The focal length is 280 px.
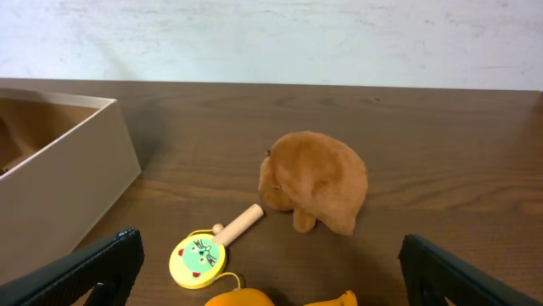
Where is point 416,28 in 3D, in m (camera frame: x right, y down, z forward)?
(0.282, -0.236, 0.522)

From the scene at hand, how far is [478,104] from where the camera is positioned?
20.31 inches

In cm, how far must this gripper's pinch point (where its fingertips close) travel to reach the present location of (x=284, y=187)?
16.8

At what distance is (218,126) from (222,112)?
0.047 m

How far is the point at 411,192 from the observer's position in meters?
0.324

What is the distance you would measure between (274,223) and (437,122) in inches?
13.67

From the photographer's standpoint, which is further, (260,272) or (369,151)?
(369,151)

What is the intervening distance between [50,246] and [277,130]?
308mm

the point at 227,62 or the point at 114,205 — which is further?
the point at 227,62

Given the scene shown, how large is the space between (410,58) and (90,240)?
0.609 meters

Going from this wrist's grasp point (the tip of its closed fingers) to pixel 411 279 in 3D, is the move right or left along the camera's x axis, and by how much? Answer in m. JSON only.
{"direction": "right", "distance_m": 0.047}

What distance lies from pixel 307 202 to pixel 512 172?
0.298 meters

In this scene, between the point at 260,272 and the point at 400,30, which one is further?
the point at 400,30

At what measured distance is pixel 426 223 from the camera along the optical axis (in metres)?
0.286

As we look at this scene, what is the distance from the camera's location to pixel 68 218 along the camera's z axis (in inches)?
9.75

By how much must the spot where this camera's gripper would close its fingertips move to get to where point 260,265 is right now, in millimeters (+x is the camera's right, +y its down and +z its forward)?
(-7, 68, 153)

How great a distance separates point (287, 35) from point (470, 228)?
0.435m

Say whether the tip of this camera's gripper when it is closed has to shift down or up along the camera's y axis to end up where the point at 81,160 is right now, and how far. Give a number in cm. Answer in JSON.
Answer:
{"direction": "up", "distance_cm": 2.7}

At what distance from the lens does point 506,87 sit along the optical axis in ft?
1.904

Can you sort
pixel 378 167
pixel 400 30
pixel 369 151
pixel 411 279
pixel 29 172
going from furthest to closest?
1. pixel 400 30
2. pixel 369 151
3. pixel 378 167
4. pixel 29 172
5. pixel 411 279

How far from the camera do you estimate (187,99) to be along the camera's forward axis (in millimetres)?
524

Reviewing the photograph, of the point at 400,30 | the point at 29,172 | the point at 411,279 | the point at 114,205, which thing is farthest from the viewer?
the point at 400,30

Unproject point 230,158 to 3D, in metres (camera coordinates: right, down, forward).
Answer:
(-0.053, 0.009, 0.377)

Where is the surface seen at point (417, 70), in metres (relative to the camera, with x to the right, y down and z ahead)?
(0.308, -0.167, 0.567)

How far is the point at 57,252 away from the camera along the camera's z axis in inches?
9.51

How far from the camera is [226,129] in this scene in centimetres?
43.8

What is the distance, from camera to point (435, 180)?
0.340m
